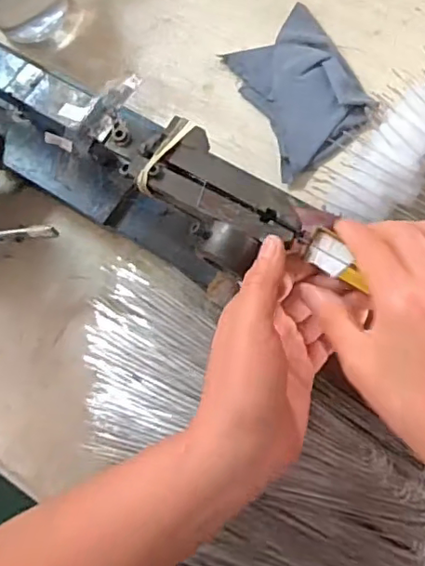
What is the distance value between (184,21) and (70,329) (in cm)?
33.5

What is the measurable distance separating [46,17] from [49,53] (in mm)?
49

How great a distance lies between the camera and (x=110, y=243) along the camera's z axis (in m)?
0.521

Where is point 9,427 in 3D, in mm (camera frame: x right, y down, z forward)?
(-161, 106, 511)

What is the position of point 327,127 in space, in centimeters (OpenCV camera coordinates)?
(11.1, -15.0, 49.8)

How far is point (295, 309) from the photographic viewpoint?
0.352 meters

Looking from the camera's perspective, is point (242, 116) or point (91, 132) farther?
point (242, 116)

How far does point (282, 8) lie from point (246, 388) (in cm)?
42.1

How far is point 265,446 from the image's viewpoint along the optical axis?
31.3 cm

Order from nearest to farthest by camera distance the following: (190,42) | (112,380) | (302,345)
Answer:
(302,345)
(112,380)
(190,42)

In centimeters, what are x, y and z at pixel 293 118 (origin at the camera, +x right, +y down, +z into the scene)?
(7.8, -16.0, 50.3)

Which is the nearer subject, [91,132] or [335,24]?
[91,132]

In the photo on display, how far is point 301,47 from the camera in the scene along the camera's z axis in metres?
0.520

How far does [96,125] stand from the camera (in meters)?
0.374

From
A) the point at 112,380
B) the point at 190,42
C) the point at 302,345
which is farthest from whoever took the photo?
the point at 190,42

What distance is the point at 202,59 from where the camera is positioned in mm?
544

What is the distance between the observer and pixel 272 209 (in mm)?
338

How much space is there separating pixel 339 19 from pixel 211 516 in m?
0.467

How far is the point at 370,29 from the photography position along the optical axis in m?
0.525

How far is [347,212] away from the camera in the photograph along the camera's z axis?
1.501 ft

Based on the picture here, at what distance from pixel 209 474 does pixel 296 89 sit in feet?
1.164

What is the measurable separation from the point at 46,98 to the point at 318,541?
1.190ft
